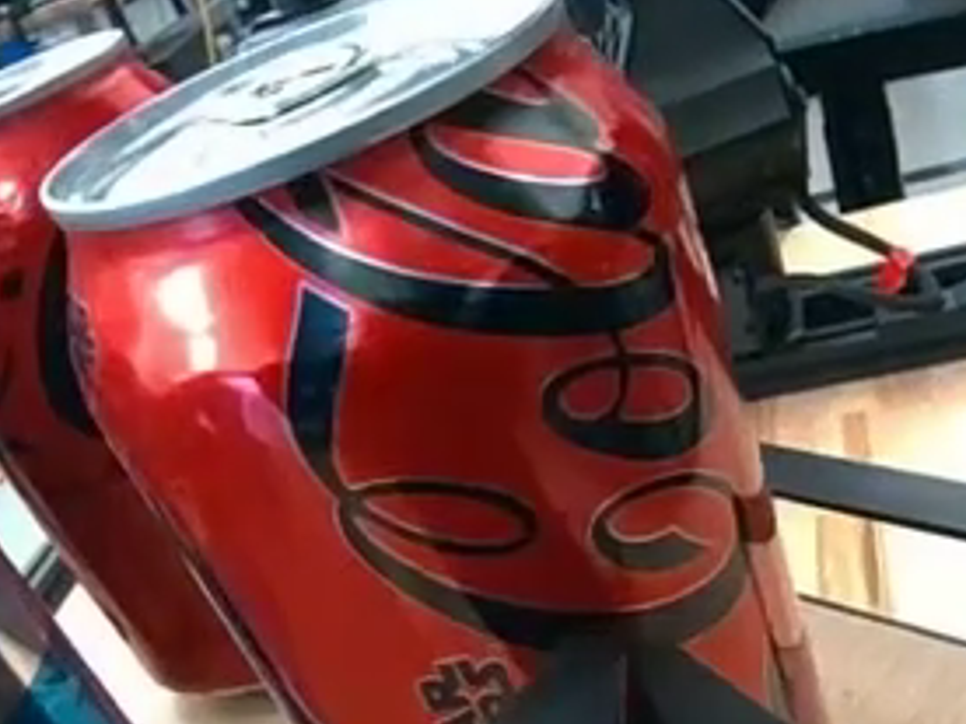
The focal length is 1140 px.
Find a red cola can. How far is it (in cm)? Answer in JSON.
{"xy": [393, 288], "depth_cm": 9.2}
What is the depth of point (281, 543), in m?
0.102
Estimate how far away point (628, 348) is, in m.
0.099
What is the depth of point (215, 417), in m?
0.097
